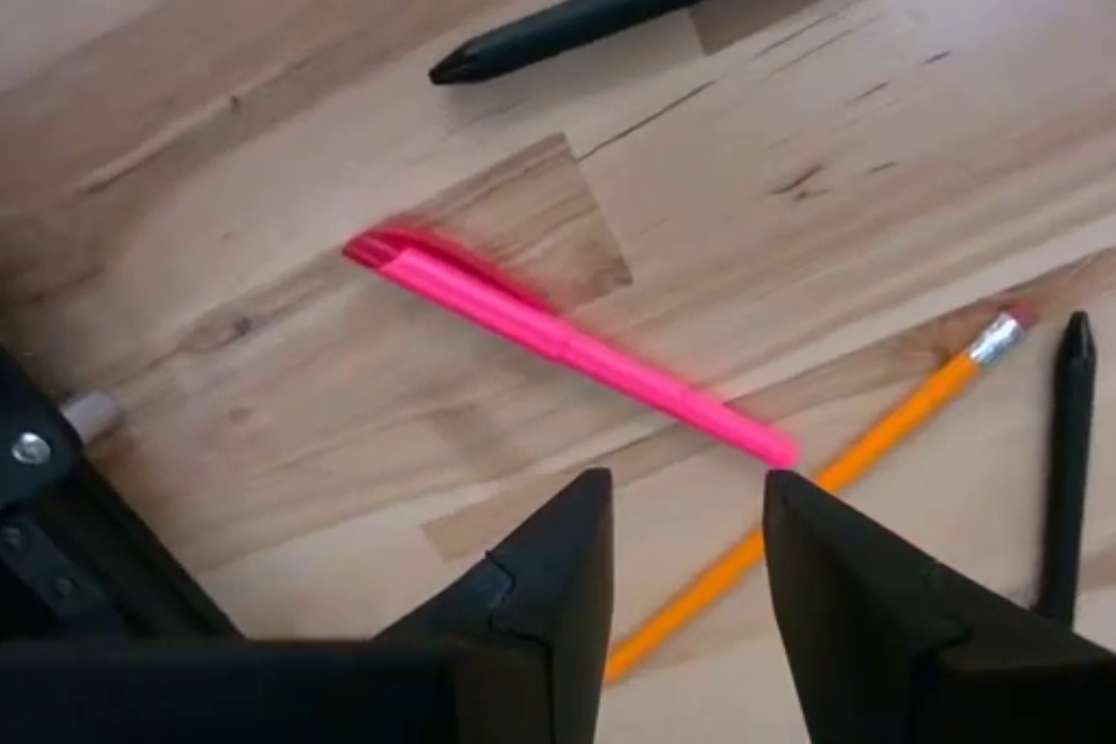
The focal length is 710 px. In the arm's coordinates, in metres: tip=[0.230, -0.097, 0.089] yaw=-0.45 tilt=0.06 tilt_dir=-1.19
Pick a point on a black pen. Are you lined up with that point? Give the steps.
Black pen: pixel (1064, 457)
Spot straight below the gripper: (657, 324)
Offset right in the picture ≈ 0.120 m
Offset up in the picture ≈ -0.039 m
Picture right, in the arm's axes = (cos(yaw), sin(yaw)) = (cos(-0.45), sin(-0.45)) = (0.900, -0.435)
Picture up, in the arm's axes = (-sin(yaw), cos(yaw)) = (0.435, 0.900)
Move = offset right × picture right + offset up × picture up = 0.120 × (0.900, -0.435) + (-0.039) × (0.435, 0.900) = (0.091, -0.087) m
Goal = tip + move = (0.230, -0.097) + (0.091, -0.087) = (0.321, -0.184) m
Distance to move = √(0.091² + (-0.087)²) = 0.126 m
Lined up (within 0.02 m)? 0.126 ≥ 0.02, so no
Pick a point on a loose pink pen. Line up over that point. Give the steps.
Loose pink pen: pixel (564, 344)
Spot straight below the gripper: (657, 324)
Offset right in the picture ≈ -0.026 m
Offset up in the picture ≈ -0.004 m
Picture right, in the arm's axes = (cos(yaw), sin(yaw)) = (cos(-0.45), sin(-0.45)) = (0.900, -0.435)
Picture up, in the arm's axes = (-sin(yaw), cos(yaw)) = (0.435, 0.900)
Move = offset right × picture right + offset up × picture up = -0.026 × (0.900, -0.435) + (-0.004) × (0.435, 0.900) = (-0.025, 0.008) m
Goal = tip + move = (0.230, -0.097) + (-0.025, 0.008) = (0.205, -0.089) m
Distance to move = √((-0.025)² + 0.008²) = 0.026 m
Lined up to begin with (within 0.02 m)? 0.026 ≥ 0.02, so no
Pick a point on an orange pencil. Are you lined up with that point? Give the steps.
Orange pencil: pixel (847, 477)
Spot straight below the gripper: (657, 324)
Offset right in the picture ≈ 0.057 m
Offset up in the picture ≈ -0.047 m
Picture right, in the arm's axes = (cos(yaw), sin(yaw)) = (cos(-0.45), sin(-0.45)) = (0.900, -0.435)
Picture up, in the arm's axes = (-sin(yaw), cos(yaw)) = (0.435, 0.900)
Move = offset right × picture right + offset up × picture up = 0.057 × (0.900, -0.435) + (-0.047) × (0.435, 0.900) = (0.031, -0.067) m
Goal = tip + move = (0.230, -0.097) + (0.031, -0.067) = (0.261, -0.164) m
Distance to move = √(0.031² + (-0.067)²) = 0.074 m
Lined up (within 0.02 m)? 0.074 ≥ 0.02, so no
